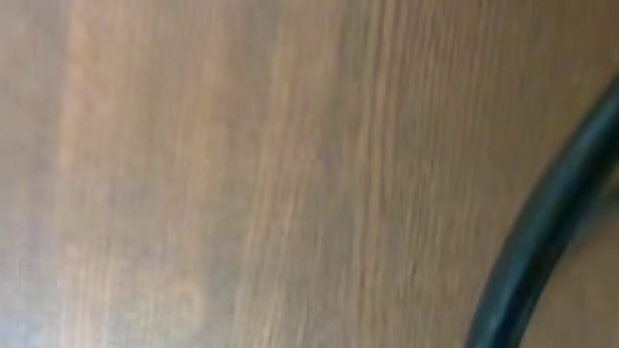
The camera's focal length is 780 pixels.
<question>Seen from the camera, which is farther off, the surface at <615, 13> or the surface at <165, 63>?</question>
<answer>The surface at <165, 63> is further away.</answer>
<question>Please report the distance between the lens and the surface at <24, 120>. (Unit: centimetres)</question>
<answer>Roughly 29 cm from the viewpoint.</answer>
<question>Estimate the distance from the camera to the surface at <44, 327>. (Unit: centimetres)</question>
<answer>The surface at <44, 327> sits about 30 cm away.</answer>
